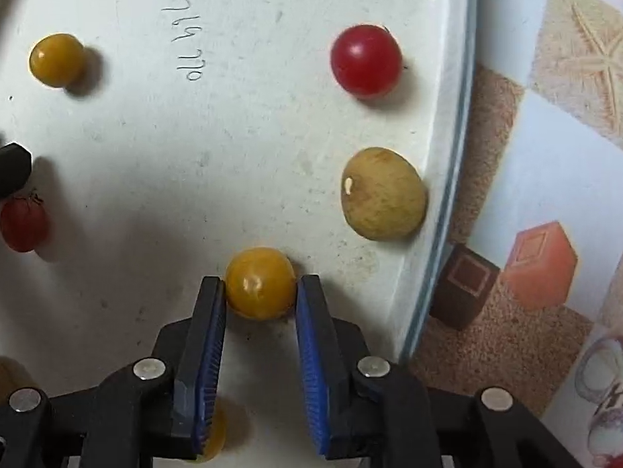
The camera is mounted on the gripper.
Prompt: width check, the yellow cherry tomato vs 10 millimetres: is it wider
(yes/no)
Response: Yes

Prompt: Let me know the depth of the yellow cherry tomato. Report lengths in millimetres. No need to be exact.
Response: 115 millimetres

Prompt: Range to the resting longan? Report lengths in millimetres. No need to be exact.
Response: 107 millimetres

